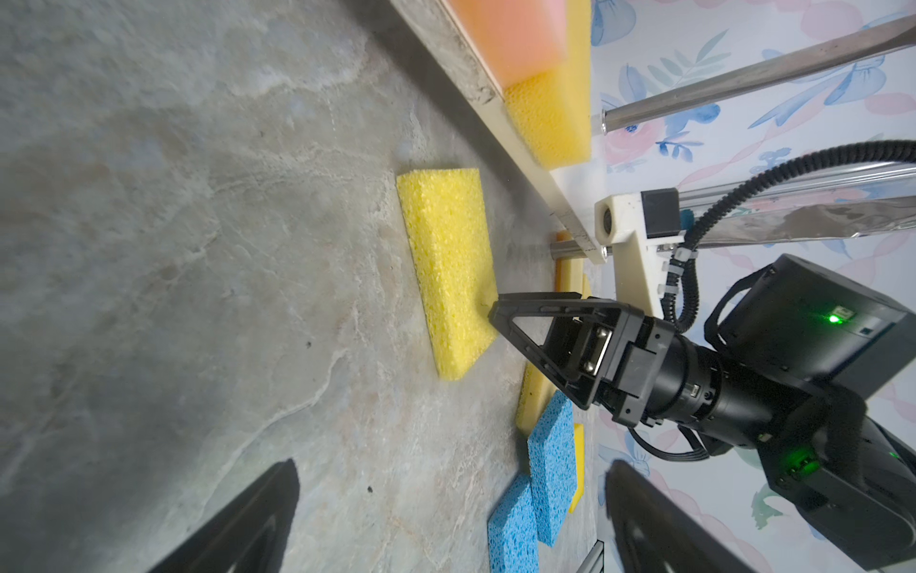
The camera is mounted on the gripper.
The move from the bright yellow sponge at pixel <440, 196> to the blue sponge at pixel <551, 440> in camera left/right, up/down and forward/back is 9.9 centimetres to the right, 18.0 centimetres down and 9.9 centimetres forward.
In image terms, the vertical direction the bright yellow sponge at pixel <440, 196> must move to reach the pink sponge at pixel <516, 30> is up.
the location of the pink sponge at pixel <516, 30> relative to the pale yellow sponge at pixel <548, 102>, in camera left/right, up/down, forward/back: 2.1 centimetres to the left, 1.0 centimetres up and 2.8 centimetres back
